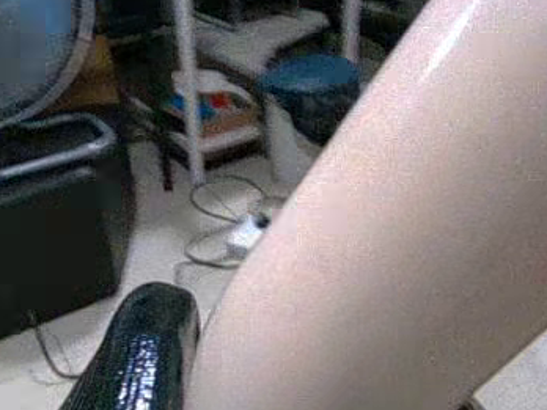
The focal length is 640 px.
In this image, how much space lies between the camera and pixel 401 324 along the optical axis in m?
0.057

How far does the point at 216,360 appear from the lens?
2.48 inches

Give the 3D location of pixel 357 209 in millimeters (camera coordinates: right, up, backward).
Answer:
(7, 0, -58)

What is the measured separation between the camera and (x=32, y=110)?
3.422 ft

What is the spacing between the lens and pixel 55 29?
1.036 m

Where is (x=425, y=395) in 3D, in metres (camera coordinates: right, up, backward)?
(0.014, -0.017, -0.059)

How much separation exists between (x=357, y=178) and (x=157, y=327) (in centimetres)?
2.8

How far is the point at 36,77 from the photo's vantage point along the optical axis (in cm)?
103.5

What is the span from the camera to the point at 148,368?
64mm

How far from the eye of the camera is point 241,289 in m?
0.065

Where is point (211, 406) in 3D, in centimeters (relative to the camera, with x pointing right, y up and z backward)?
(-0.6, -2.0, -6.1)

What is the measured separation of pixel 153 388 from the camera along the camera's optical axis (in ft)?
0.202

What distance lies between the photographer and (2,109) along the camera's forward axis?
1.025 m
